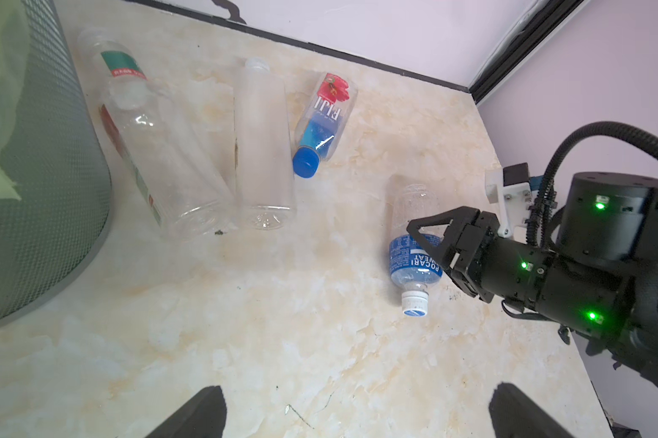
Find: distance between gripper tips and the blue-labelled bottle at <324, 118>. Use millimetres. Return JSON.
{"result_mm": 323}
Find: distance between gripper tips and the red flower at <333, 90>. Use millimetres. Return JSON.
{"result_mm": 368}
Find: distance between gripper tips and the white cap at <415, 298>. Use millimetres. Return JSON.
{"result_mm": 272}
